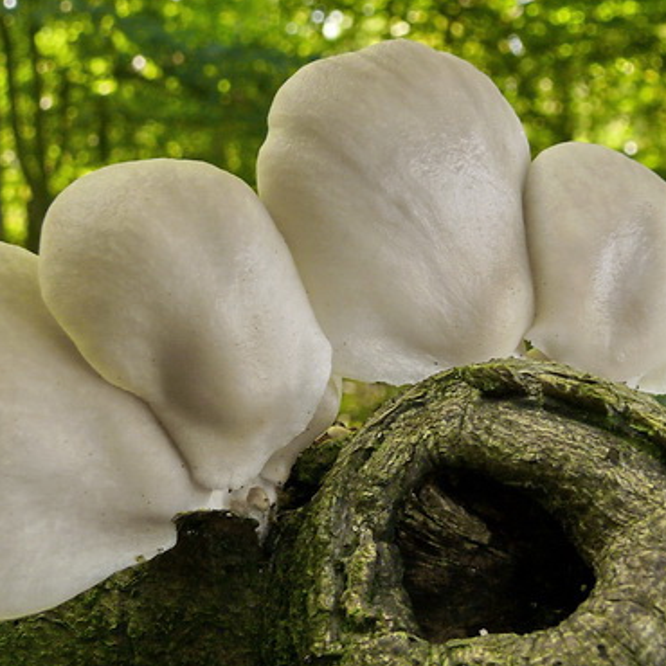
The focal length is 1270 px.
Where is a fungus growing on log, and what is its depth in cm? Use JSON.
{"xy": [213, 330], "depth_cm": 26.5}
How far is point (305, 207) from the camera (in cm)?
28.6
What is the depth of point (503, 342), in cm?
30.5
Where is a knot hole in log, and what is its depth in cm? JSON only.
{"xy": [486, 558], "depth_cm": 27.0}
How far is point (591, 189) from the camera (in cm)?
30.3
